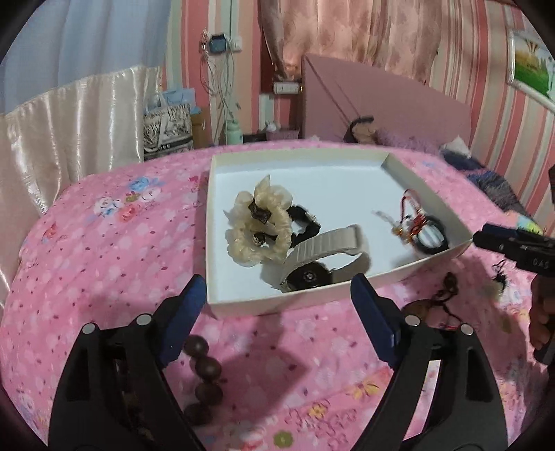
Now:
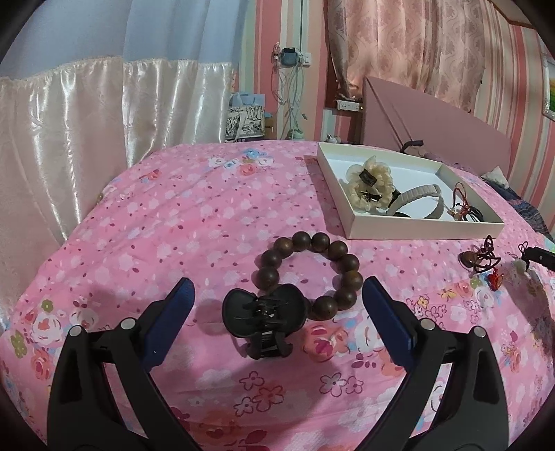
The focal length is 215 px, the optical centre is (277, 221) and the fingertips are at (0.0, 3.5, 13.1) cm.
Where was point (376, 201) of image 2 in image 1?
[269, 247]
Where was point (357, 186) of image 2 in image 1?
[244, 226]
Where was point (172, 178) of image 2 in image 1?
[61, 238]
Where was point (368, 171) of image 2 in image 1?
[256, 204]
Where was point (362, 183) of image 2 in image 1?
[253, 219]
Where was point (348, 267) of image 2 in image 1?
[203, 375]
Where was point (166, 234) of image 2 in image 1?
[48, 324]
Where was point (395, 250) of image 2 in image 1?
[289, 331]
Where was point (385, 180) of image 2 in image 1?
[278, 220]
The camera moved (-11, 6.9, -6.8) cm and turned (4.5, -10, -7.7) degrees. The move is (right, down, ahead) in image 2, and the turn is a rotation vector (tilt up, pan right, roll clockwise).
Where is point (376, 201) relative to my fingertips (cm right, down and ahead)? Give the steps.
Same point in image 1: (269, 247)
Lens distortion: too large to triangulate
Estimated depth ≈ 27.1 cm
Right of the camera ≈ 13.5 cm
Down from the camera ≈ -2.7 cm
From the fingertips = (right, down, depth) - fingertips = (13.5, -2.7, 27.1) - (0.0, 3.5, 13.1) = (13.5, -6.2, 14.0) cm
Between the fingers? no
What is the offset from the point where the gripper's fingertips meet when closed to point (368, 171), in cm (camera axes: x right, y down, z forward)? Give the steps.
Same point in image 1: (256, 204)
Lens distortion: too large to triangulate
Estimated depth ≈ 28.1 cm
Right of the camera ≈ 12.9 cm
Down from the camera ≈ -7.0 cm
From the fingertips = (right, down, depth) - fingertips = (12.9, -7.0, 28.1) - (0.0, 3.5, 13.1) = (12.9, -10.5, 15.0) cm
Between the fingers? no
